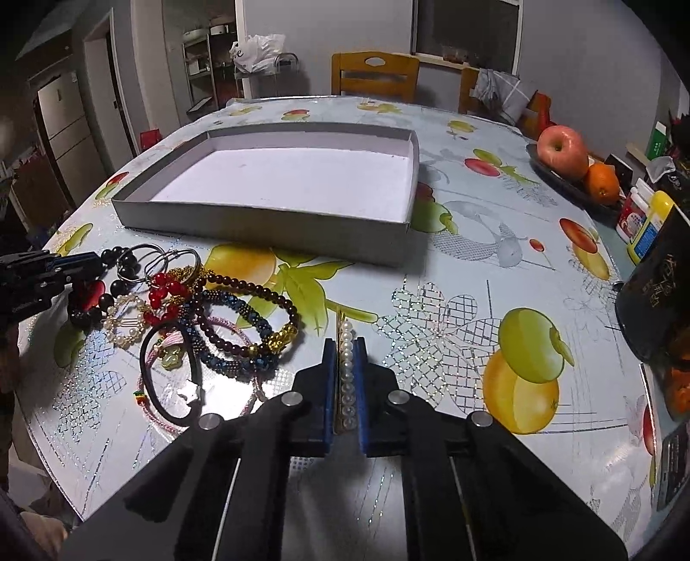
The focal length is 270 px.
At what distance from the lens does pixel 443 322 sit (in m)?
0.145

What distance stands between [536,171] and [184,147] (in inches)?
20.84

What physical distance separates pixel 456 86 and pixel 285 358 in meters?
1.389

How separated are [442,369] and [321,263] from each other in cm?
10.0

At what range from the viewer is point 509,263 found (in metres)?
0.178

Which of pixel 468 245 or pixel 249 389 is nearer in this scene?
pixel 249 389

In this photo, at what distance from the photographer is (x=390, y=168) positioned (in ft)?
0.864

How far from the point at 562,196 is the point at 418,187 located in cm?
24.5

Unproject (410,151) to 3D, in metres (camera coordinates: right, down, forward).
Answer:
(0.076, -0.146, 0.261)

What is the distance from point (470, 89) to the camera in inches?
31.99

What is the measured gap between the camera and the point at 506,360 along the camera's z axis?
0.413 feet

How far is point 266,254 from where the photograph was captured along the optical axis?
18.2 cm

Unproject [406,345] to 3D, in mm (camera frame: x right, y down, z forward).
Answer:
(34, 33, 136)

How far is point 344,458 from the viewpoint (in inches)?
3.87

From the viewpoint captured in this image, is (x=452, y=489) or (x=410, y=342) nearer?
(x=452, y=489)

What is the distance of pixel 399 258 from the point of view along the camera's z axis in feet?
0.543

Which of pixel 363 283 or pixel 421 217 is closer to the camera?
pixel 363 283

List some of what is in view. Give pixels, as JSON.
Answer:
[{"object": "orange", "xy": [604, 184]}, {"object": "black box", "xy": [655, 297]}, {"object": "apple", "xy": [560, 151]}, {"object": "pearl hair clip", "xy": [346, 367]}]
